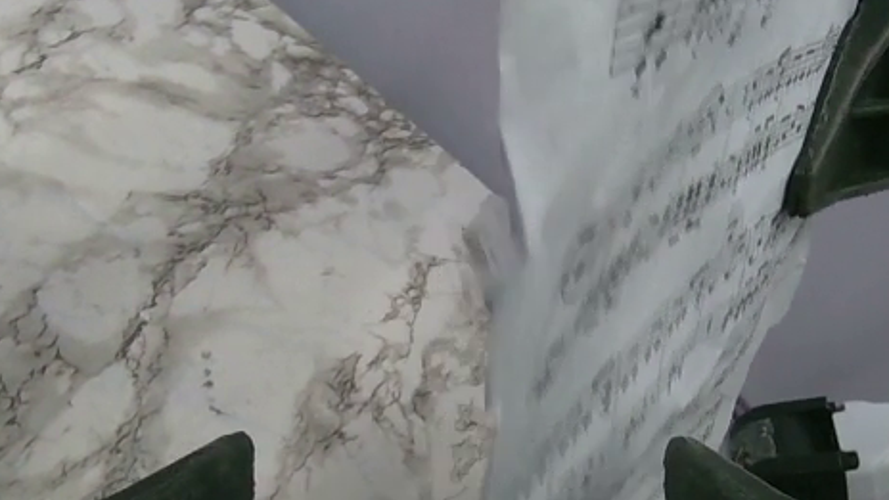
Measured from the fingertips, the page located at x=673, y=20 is 8.6 cm away.
